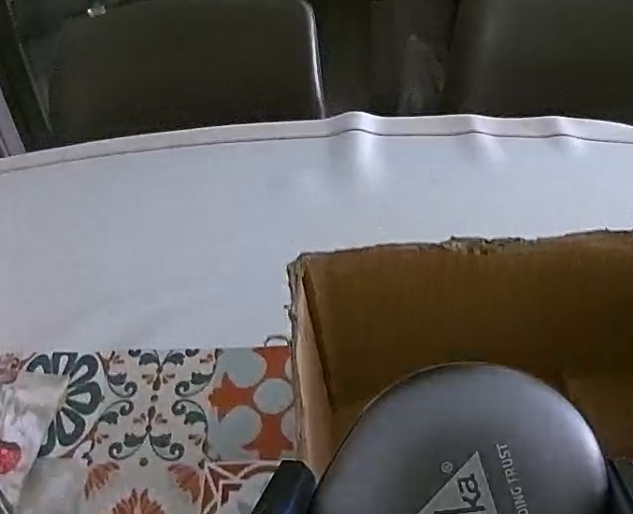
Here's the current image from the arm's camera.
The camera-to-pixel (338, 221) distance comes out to 51.4 centimeters.
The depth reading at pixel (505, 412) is 9.5 centimeters.
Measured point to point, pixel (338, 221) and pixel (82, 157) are 33.9 centimeters apart.
